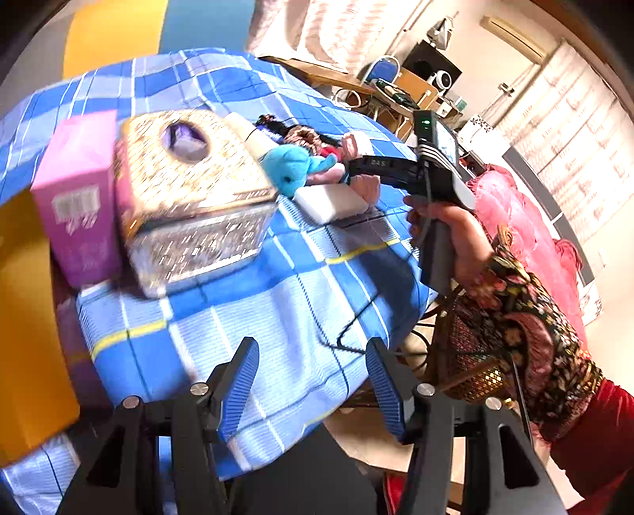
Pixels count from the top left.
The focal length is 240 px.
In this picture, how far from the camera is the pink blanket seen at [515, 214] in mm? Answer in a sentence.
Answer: The camera's distance to the pink blanket seen at [515, 214] comes out to 1005 millimeters.
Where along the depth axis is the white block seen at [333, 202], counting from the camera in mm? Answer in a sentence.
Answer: From the viewpoint of this photo, the white block seen at [333, 202] is 328 millimeters away.
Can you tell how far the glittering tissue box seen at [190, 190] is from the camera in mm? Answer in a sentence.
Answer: Looking through the camera, the glittering tissue box seen at [190, 190] is about 148 millimeters away.
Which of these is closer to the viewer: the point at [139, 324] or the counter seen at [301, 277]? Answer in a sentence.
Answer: Between the counter seen at [301, 277] and the point at [139, 324], the nearer to the camera turns out to be the point at [139, 324].
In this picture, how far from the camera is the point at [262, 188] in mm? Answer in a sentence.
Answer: The z-distance from the camera to the point at [262, 188] is 191 millimeters.
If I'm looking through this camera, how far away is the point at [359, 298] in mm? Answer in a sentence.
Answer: Looking through the camera, the point at [359, 298] is about 293 millimeters away.
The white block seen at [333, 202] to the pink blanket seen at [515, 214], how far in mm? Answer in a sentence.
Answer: The 3D distance between the white block seen at [333, 202] and the pink blanket seen at [515, 214] comes to 1354 millimeters.
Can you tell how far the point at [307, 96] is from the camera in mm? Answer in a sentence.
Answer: The point at [307, 96] sits 588 millimeters from the camera.
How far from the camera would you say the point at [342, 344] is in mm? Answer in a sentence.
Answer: From where the picture was taken, the point at [342, 344] is about 254 millimeters away.
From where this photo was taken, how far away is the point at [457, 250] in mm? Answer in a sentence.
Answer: In camera coordinates, the point at [457, 250] has a depth of 255 millimeters.
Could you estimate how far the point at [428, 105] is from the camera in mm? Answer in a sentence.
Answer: The range from the camera to the point at [428, 105] is 1586 millimeters.
